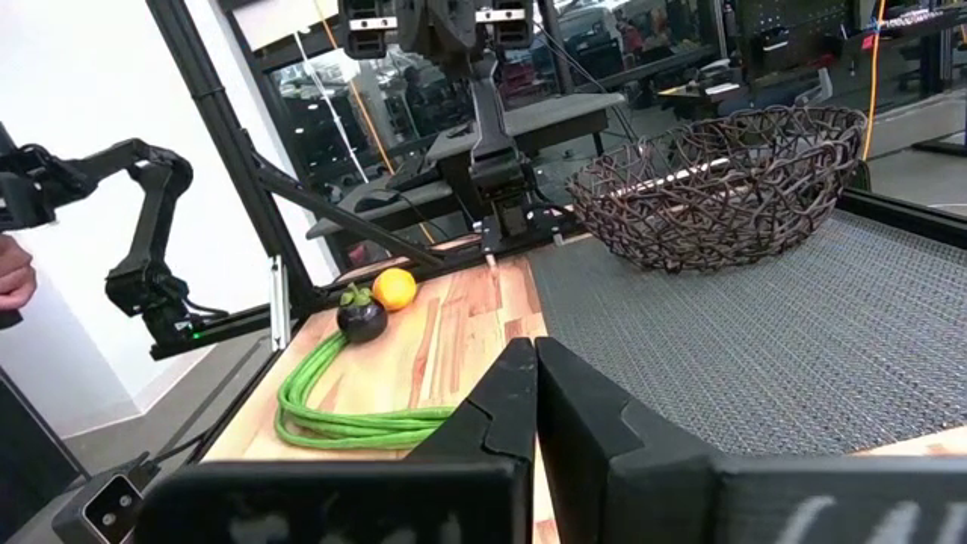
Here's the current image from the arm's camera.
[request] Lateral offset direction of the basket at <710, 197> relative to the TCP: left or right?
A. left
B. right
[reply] B
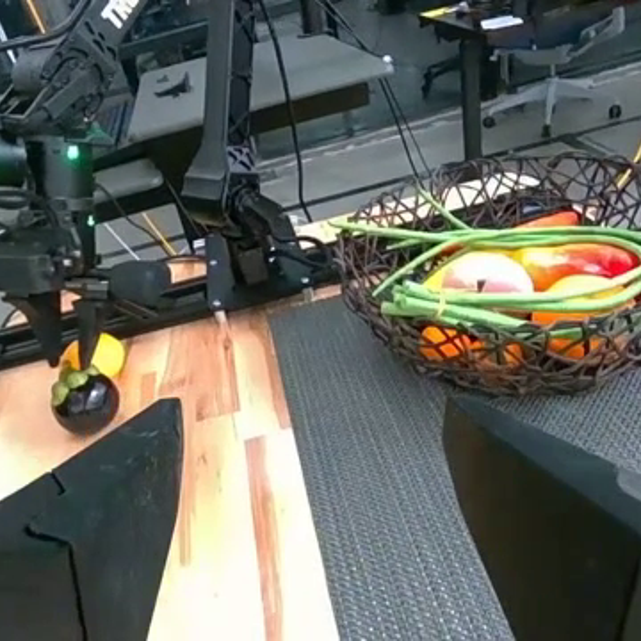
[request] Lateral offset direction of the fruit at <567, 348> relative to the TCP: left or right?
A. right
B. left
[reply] A
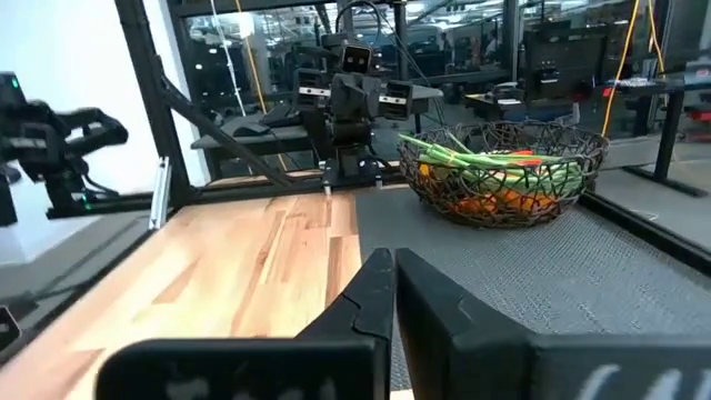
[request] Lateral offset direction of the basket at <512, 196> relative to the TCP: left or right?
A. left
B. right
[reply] B
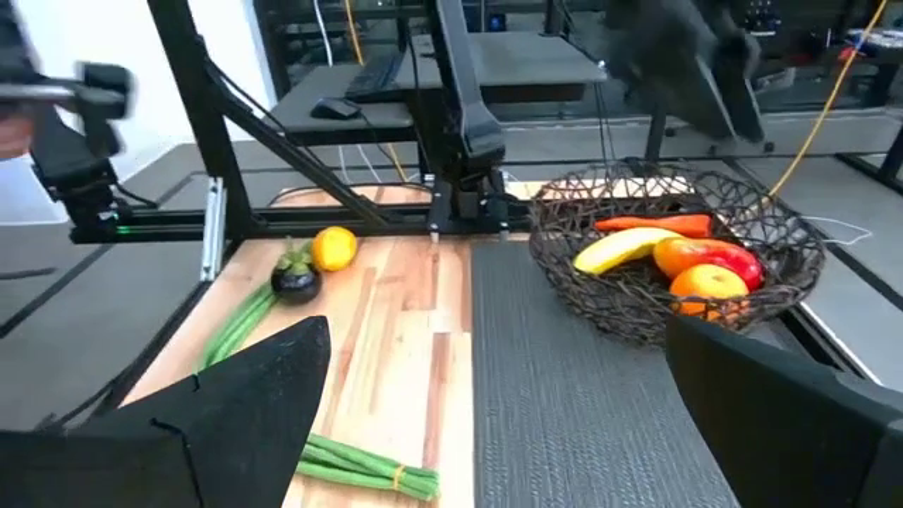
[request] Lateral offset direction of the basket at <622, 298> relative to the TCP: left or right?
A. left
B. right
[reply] B
